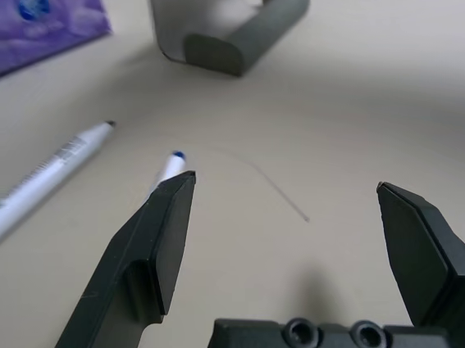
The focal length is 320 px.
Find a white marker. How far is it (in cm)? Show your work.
Pixel: (55, 170)
Opposite edges: (39, 165), (58, 185)
Size in the image = sqrt((58 - 39)**2 + (185 - 165)**2) = 28 px
Real size ~ 1.6 cm
Distance = focal length * real size / size in the image = 320 * 1.6 / 28 = 18.3 cm
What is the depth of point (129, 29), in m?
0.335
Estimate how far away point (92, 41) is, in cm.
31.7
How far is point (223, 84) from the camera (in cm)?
26.1
